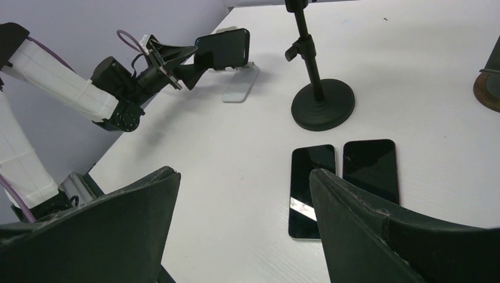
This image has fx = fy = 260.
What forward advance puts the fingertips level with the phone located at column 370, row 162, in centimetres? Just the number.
12.6
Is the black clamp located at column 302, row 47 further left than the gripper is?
no
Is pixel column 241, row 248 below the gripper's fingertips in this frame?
yes
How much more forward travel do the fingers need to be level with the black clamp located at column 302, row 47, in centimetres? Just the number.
24.3
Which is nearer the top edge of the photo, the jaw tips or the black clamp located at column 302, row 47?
the black clamp located at column 302, row 47
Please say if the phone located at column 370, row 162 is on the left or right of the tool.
right
